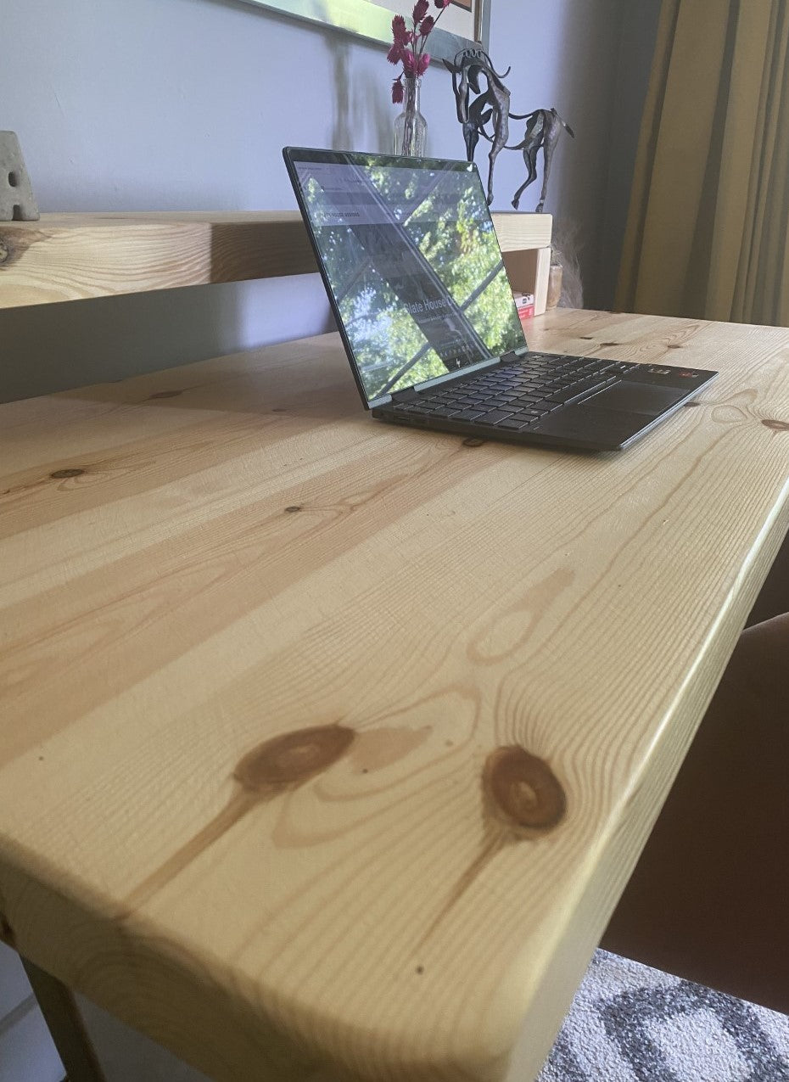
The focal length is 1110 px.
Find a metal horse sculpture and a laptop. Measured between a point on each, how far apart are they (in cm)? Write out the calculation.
Metal horse sculpture: at (500, 118), depth ~ 127.1 cm
Laptop: at (455, 313), depth ~ 86.6 cm
Gap across the image ~ 31.5 cm
Depth gap = 127.1 - 86.6 = 40.5 cm
Distance = sqrt(gap across the image**2 + depth gap**2) = sqrt(31.5**2 + 40.5**2) = 51.3 cm
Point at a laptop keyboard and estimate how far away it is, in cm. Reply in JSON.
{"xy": [517, 389], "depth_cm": 81.1}
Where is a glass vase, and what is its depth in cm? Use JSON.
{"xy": [411, 121], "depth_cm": 115.5}
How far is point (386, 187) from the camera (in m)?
0.819
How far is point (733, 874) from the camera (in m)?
0.635
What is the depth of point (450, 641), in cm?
49.6
